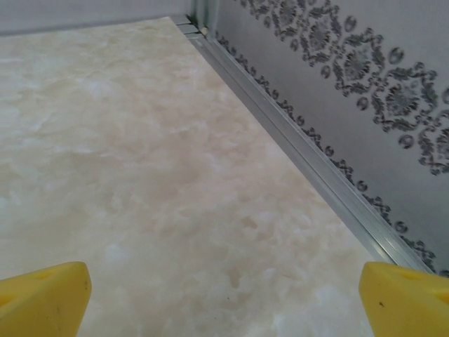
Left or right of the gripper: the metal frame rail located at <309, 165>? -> right
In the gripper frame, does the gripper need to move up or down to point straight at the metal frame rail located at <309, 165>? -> down
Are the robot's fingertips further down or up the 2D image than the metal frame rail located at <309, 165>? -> down
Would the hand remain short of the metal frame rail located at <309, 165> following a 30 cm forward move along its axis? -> no
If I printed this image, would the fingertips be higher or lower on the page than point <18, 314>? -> higher
